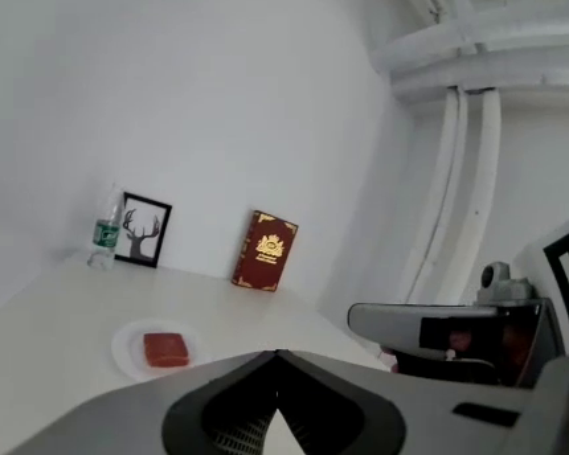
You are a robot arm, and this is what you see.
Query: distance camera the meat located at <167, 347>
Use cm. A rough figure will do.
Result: I'd estimate 23 centimetres.
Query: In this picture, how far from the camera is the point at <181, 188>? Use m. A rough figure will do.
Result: Approximately 0.57 metres.
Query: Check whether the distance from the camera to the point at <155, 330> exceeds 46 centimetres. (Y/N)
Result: N
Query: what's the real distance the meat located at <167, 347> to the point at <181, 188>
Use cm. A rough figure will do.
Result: I get 48 centimetres.
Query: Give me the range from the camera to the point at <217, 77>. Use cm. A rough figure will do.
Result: I'd say 56 centimetres.
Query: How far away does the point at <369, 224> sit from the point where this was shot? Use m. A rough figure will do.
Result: 1.02 metres.
